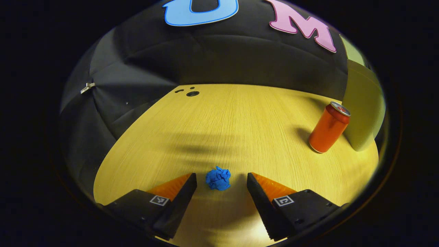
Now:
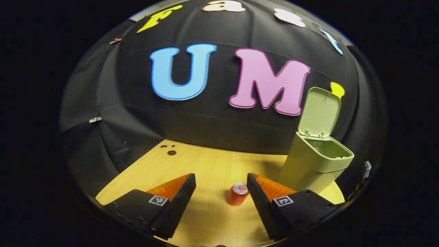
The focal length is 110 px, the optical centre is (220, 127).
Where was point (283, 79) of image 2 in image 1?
out of view
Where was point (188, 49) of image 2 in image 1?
out of view
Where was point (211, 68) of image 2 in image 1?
out of view
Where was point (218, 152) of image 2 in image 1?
[259, 89]
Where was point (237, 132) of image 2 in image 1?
[282, 60]
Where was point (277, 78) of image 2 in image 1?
out of view
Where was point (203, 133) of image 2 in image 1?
[240, 61]
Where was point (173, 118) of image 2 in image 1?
[194, 47]
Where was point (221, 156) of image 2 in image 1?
[266, 92]
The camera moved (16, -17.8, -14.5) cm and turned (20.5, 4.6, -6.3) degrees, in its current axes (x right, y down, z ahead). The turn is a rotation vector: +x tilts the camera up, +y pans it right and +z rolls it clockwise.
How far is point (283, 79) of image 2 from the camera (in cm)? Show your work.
In image 1: out of view, so can't triangulate
Depth: about 37.6 cm
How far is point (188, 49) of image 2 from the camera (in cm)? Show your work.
In image 1: out of view, so can't triangulate
Depth: about 36.3 cm
